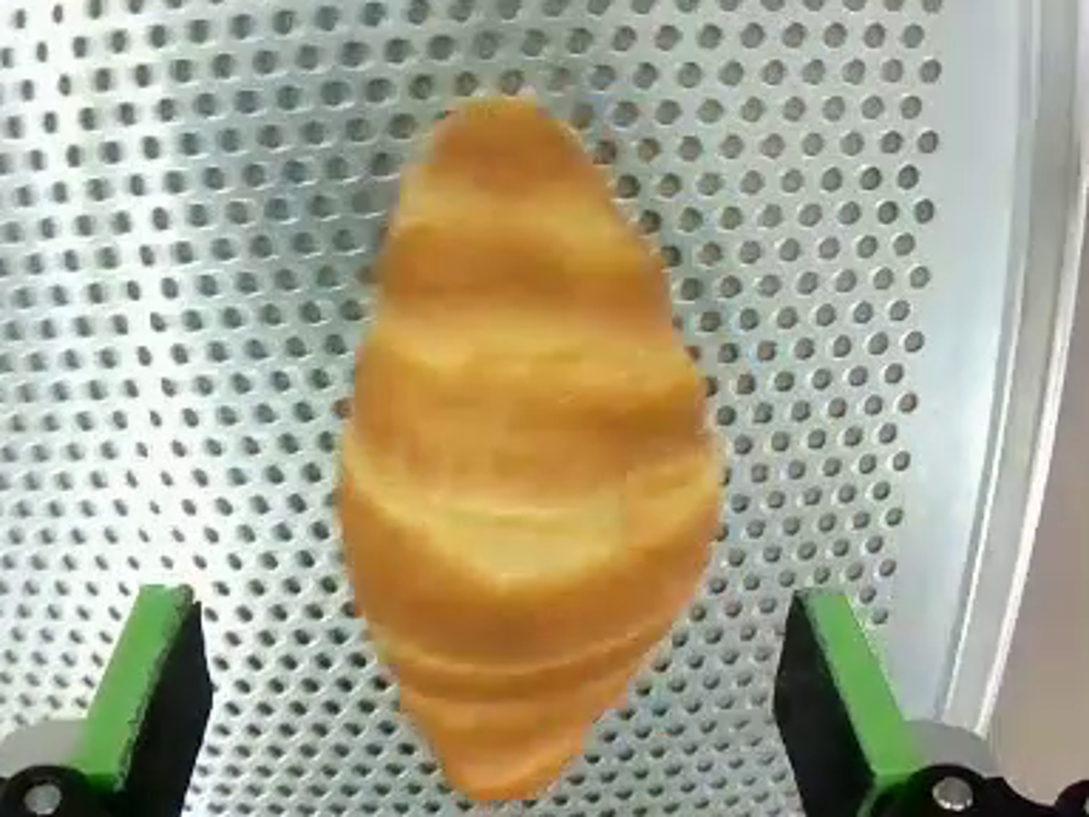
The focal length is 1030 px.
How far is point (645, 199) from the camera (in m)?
0.192
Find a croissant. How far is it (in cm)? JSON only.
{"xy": [520, 503], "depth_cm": 15.9}
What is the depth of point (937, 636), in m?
0.227
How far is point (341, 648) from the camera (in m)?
0.225
